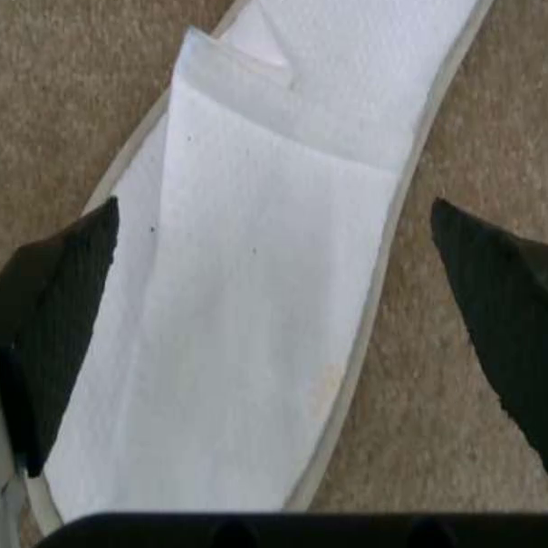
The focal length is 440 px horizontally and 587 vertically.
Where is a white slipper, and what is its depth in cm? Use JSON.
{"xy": [260, 192], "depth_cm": 16.9}
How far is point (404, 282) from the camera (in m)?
0.168
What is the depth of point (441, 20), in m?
0.183
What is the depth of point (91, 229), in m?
0.113
